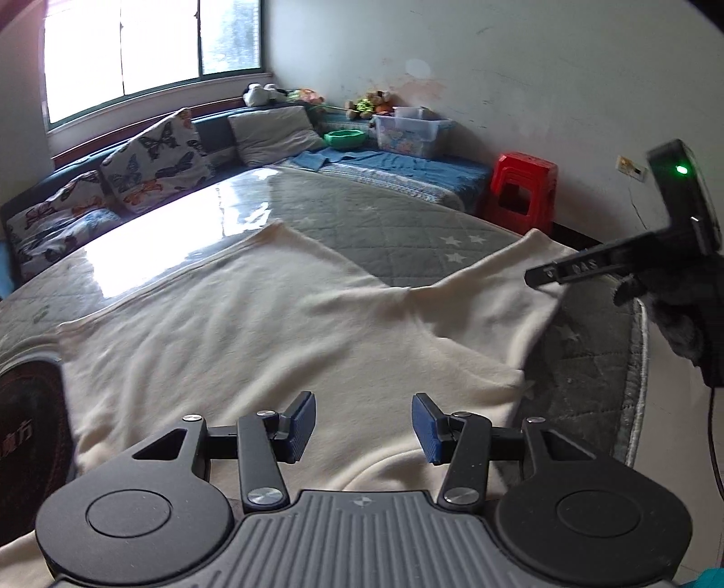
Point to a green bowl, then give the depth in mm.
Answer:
(346, 137), 1957 mm

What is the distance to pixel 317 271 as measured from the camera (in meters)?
0.312

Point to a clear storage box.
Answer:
(412, 132)

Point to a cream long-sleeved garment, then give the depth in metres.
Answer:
[253,326], 0.253 metres

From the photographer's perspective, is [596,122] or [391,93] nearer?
[596,122]

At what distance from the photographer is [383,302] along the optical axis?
0.268m

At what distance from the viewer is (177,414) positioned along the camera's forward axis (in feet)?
0.613

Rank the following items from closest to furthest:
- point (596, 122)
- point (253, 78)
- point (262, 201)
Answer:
1. point (262, 201)
2. point (596, 122)
3. point (253, 78)

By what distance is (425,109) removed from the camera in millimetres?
1769

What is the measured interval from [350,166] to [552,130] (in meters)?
1.205

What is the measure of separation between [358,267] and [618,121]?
195.4 centimetres

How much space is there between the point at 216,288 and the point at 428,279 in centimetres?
19.9

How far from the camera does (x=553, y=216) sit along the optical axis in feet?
5.776

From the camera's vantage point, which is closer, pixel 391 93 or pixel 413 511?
pixel 413 511

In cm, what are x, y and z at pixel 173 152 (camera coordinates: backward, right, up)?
(-152.5, -108.9, 95.3)

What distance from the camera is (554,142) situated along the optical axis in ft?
5.026

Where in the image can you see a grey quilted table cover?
[362,218]

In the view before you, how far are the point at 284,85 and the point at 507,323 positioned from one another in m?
3.246

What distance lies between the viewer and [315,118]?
224.1 centimetres

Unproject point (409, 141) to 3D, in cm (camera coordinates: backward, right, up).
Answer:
(-185.3, 27.5, 108.7)

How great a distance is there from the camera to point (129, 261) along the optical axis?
355mm
